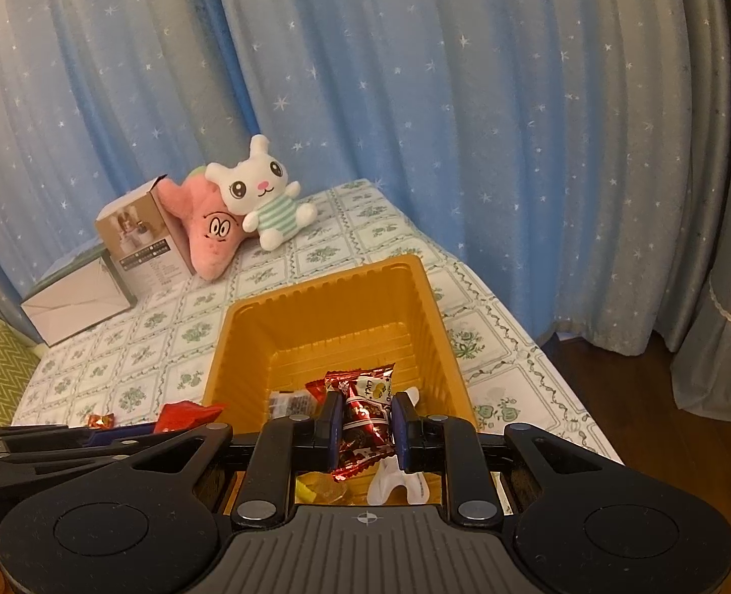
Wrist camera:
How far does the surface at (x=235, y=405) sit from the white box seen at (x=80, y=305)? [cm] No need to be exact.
53 cm
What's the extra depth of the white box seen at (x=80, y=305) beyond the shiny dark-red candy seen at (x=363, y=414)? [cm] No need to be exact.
47 cm
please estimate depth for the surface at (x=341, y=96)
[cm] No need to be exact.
74 cm
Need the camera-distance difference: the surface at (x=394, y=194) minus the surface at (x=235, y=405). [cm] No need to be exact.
56 cm
